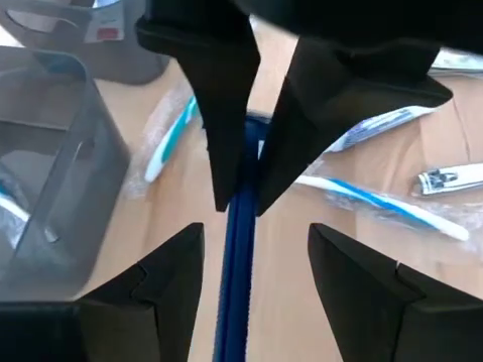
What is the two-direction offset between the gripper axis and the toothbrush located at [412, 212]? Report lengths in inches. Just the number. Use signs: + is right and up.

(4.1, -1.2)

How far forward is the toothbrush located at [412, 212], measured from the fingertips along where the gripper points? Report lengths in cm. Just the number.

8.7

